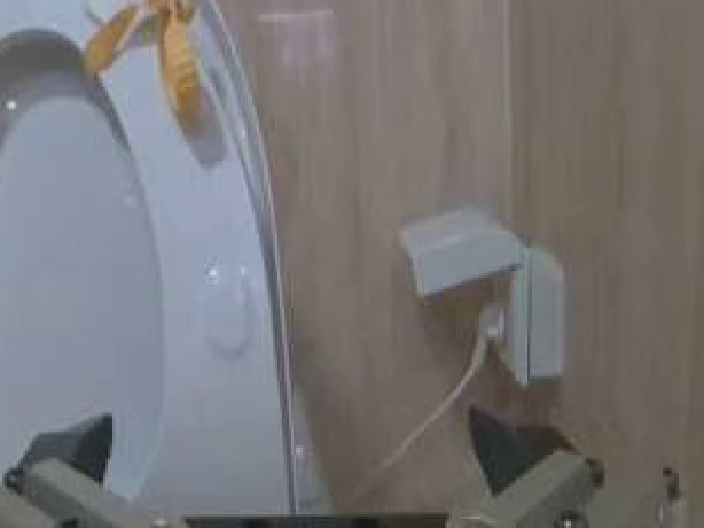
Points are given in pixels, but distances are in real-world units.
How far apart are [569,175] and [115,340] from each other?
18.28 inches

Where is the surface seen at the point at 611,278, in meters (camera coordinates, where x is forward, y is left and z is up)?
(0.712, -0.233, -0.009)

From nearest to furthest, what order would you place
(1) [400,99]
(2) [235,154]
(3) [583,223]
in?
(2) [235,154] → (3) [583,223] → (1) [400,99]

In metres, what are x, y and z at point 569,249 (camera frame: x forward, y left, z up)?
(0.788, -0.218, 0.013)

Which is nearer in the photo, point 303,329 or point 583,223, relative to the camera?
point 583,223

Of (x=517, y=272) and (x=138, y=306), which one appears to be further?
(x=517, y=272)

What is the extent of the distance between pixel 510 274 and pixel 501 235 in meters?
0.035

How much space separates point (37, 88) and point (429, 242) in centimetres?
42.1

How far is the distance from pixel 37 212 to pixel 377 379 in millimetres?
475

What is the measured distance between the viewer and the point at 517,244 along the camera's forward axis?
31.87 inches

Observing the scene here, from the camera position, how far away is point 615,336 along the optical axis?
0.710 m

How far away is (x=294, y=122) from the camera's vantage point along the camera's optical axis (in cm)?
89.4

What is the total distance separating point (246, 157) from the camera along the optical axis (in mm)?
556

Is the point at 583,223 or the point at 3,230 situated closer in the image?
the point at 3,230

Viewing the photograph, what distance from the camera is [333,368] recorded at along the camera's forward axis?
3.053 feet

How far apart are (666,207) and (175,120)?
389 millimetres

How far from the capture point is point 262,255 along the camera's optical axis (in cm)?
54.4

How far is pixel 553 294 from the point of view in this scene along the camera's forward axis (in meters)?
0.803

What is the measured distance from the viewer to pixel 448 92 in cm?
92.1

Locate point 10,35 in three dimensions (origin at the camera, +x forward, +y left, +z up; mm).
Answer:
(556, 271, 136)

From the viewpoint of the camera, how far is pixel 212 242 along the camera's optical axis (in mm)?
544

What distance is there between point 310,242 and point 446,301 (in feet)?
0.580

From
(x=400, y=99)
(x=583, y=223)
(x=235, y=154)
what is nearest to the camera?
(x=235, y=154)
